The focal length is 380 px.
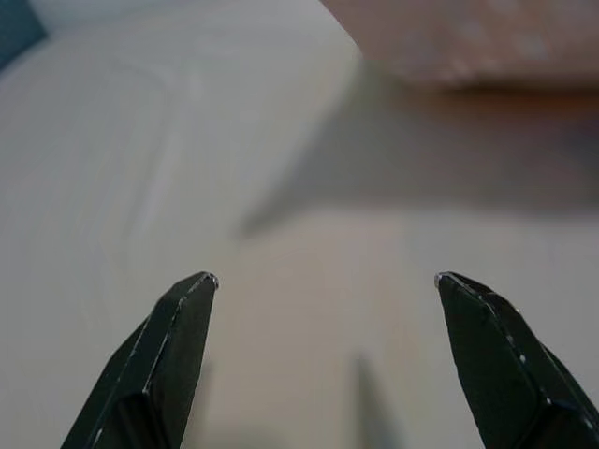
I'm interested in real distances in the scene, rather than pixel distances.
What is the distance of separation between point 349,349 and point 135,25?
2.876ft

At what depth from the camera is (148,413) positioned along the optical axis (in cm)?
6.7

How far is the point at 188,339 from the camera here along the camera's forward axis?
0.087 meters

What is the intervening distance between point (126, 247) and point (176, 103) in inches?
8.00

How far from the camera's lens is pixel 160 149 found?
0.353 m

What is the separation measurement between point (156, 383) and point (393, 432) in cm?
12.1

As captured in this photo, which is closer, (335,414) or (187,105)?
(335,414)

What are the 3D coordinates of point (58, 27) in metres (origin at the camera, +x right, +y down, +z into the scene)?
(-0.572, -0.459, 0.888)

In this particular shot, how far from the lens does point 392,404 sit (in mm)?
164

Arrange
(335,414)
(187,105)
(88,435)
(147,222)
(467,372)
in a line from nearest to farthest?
(88,435)
(467,372)
(335,414)
(147,222)
(187,105)

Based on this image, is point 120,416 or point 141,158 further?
point 141,158

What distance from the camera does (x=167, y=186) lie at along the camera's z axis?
1.021ft

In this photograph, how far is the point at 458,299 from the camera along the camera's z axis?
100 mm

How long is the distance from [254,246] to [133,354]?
172 mm

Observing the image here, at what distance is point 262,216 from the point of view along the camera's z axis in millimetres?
261

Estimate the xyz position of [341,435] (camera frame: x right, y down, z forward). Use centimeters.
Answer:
(1.6, 8.9, 15.9)

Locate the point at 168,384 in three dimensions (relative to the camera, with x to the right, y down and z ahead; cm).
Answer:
(-2.6, 3.1, 7.4)

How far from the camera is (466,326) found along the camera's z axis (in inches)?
3.72

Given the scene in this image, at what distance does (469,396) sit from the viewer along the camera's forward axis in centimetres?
9.0

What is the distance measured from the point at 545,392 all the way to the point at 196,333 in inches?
2.90

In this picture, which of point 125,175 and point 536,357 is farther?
point 125,175

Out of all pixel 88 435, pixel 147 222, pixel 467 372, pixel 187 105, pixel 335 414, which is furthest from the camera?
pixel 187 105
